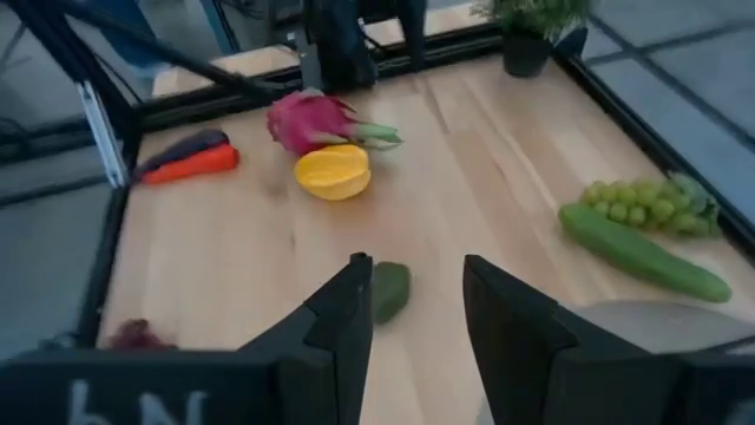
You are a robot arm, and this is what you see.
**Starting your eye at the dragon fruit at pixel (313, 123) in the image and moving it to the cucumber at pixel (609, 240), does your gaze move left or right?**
right

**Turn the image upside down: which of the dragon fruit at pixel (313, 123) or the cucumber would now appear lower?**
the dragon fruit

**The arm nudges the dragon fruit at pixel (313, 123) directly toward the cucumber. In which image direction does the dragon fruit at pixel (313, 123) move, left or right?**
right

